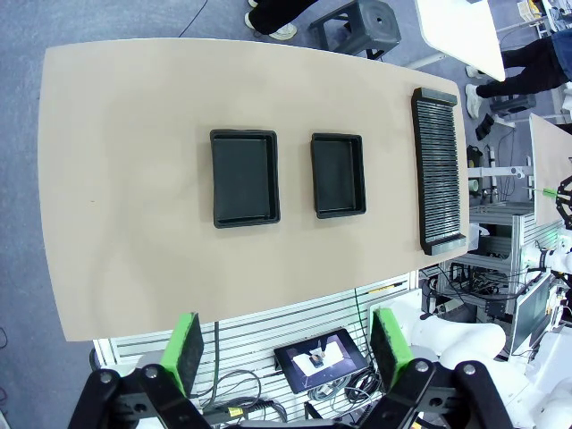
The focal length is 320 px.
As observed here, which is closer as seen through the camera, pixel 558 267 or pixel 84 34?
pixel 84 34

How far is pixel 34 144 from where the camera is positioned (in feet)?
3.593

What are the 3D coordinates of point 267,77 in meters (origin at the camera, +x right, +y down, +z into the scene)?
(-0.042, -0.309, 0.658)

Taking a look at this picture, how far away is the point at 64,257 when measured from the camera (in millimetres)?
508

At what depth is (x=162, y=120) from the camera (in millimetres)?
573

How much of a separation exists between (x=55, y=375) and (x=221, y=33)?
192.7 centimetres

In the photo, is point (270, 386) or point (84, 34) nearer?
point (270, 386)

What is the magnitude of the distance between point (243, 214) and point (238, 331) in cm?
35.0

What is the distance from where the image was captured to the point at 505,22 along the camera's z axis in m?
2.774

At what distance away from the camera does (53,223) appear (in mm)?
494

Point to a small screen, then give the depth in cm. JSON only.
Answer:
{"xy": [321, 360], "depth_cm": 85.1}

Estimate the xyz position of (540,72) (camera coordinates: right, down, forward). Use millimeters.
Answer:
(1859, -1068, 1645)

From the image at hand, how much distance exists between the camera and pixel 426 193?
2.824ft

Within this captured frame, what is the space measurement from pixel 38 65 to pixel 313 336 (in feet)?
5.373

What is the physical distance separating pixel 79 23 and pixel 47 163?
1.180 m

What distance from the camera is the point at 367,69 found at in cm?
77.1

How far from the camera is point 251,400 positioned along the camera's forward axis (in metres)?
0.833

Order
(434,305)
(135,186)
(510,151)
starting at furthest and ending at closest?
(510,151), (434,305), (135,186)
